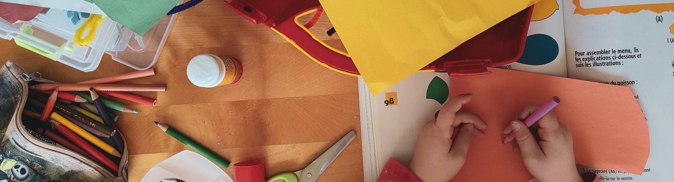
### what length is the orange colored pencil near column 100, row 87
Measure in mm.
Approximately 170 mm.

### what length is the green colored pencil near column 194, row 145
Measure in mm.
Approximately 110 mm.

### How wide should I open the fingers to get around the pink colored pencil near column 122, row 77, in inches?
Approximately 0.3 in.

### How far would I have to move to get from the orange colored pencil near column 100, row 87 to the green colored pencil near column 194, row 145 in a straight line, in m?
Approximately 0.137 m.

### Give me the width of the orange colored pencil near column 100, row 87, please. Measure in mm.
Approximately 7 mm.

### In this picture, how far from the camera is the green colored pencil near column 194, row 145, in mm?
Approximately 529 mm.

